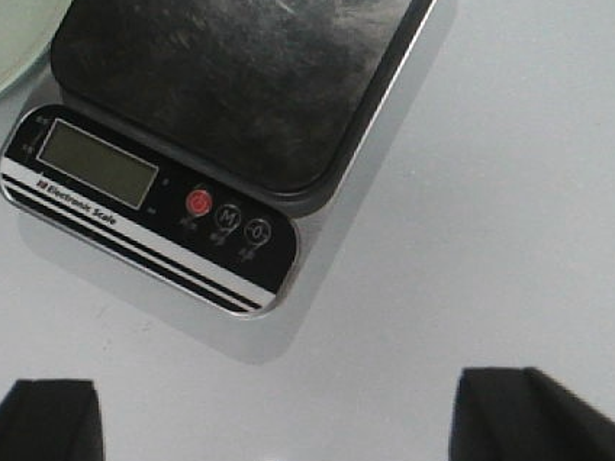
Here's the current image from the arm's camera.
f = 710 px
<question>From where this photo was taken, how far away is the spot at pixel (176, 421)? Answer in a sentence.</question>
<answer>The spot at pixel (176, 421) is at a depth of 32.3 centimeters.</answer>
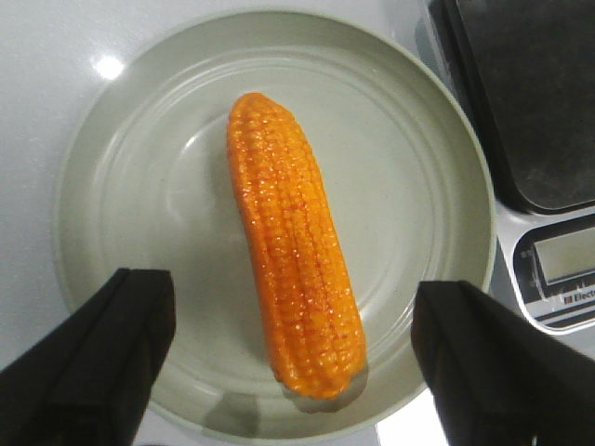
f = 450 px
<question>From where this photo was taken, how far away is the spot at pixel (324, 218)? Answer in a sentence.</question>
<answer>The spot at pixel (324, 218) is at a depth of 19.3 centimeters.</answer>
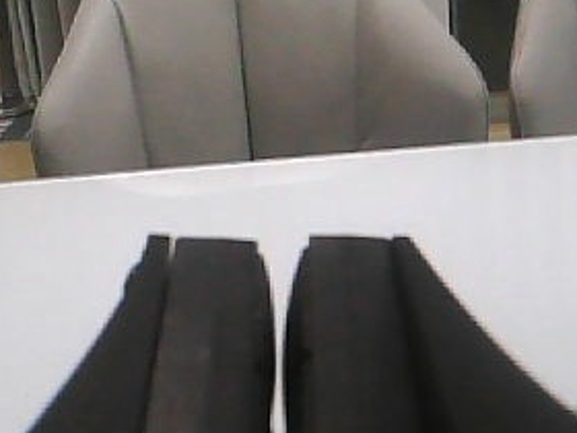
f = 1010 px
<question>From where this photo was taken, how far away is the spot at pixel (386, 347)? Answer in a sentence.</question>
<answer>The spot at pixel (386, 347) is at a depth of 9.9 centimeters.</answer>
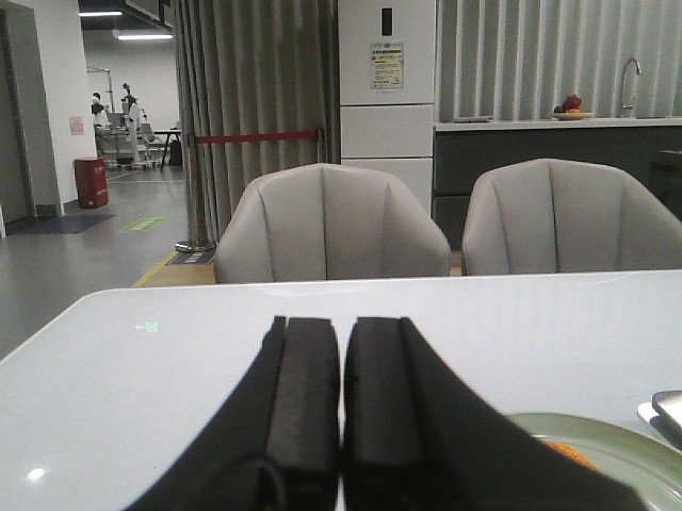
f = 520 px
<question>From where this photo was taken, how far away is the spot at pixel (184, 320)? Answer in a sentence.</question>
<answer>The spot at pixel (184, 320) is at a depth of 72.6 centimeters.</answer>
